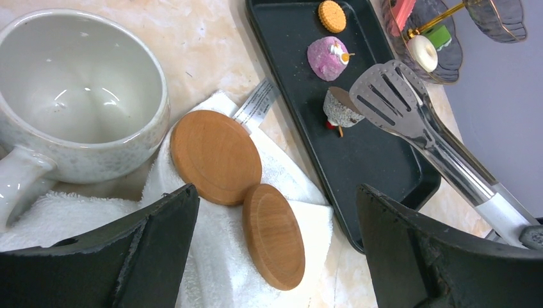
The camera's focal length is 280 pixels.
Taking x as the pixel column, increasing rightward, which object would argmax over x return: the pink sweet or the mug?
the pink sweet
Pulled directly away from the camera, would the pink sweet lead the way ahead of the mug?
yes
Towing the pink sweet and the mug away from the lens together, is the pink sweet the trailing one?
no
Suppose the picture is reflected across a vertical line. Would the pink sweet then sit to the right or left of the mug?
left
